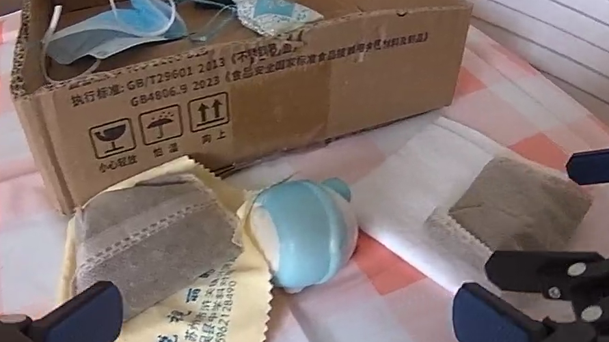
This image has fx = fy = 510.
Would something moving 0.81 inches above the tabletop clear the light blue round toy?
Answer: no
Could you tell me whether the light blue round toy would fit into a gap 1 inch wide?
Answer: no
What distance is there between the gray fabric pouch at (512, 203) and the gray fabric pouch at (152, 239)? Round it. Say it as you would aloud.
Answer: seven inches
